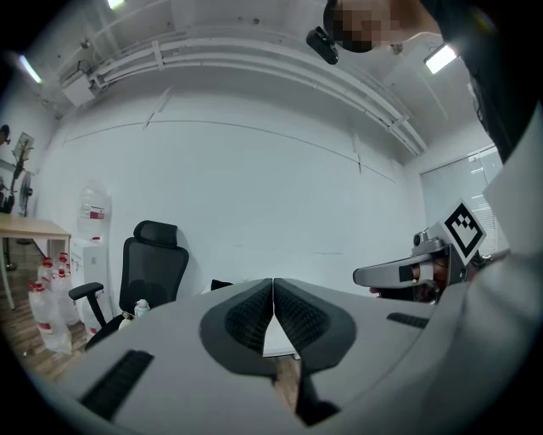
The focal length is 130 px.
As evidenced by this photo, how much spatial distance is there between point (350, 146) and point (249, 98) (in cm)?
139.7

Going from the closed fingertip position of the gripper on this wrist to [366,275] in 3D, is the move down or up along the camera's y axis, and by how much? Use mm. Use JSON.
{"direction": "down", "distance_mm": 31}

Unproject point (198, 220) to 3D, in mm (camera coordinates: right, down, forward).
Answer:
(-570, 23, 911)

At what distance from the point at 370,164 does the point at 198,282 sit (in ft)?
7.653

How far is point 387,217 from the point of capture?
1364mm

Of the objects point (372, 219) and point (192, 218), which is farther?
point (372, 219)

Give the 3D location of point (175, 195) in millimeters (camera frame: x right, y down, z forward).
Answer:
(-786, -176, 892)

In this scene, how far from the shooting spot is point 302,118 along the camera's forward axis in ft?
4.216

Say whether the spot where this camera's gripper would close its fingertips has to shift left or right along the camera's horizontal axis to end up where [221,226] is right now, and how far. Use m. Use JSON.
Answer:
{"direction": "left", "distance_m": 0.398}

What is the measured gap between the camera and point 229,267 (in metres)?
0.913

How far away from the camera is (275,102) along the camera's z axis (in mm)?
1245

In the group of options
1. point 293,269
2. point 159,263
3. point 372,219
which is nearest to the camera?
point 159,263

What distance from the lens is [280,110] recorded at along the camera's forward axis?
1.234 meters

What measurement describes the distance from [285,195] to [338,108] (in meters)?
1.824

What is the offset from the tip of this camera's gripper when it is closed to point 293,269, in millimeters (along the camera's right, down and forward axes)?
(169, 382, 903)

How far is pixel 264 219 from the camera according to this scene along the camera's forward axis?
1.022m

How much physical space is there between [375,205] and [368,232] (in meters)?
0.380

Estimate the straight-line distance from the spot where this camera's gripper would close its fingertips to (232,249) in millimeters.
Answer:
903

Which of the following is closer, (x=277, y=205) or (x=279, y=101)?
(x=277, y=205)

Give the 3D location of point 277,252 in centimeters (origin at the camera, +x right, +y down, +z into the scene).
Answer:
(4.8, 28.4, 100.8)

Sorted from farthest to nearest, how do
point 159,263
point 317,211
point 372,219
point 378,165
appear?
point 378,165, point 372,219, point 317,211, point 159,263

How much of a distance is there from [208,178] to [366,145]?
2.120m

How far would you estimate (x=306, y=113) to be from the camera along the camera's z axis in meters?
1.319

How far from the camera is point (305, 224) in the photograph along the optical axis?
3.581ft

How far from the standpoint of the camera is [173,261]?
74.3 centimetres

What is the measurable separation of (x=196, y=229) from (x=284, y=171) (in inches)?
35.15

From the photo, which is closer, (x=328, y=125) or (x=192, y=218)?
(x=192, y=218)
